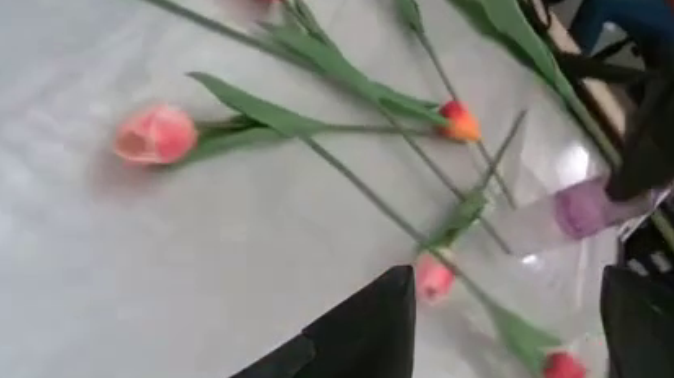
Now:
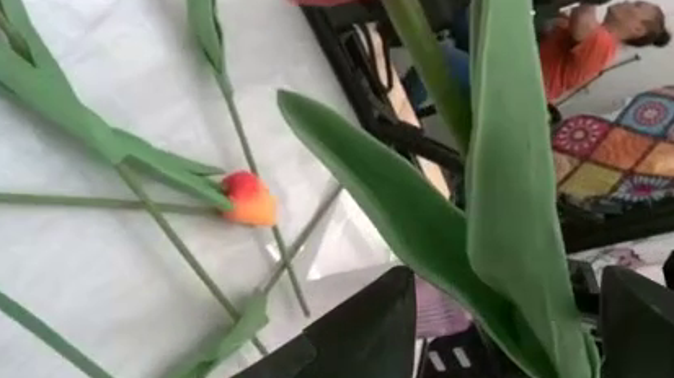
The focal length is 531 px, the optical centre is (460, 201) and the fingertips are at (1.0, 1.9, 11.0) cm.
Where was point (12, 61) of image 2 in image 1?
[315, 46]
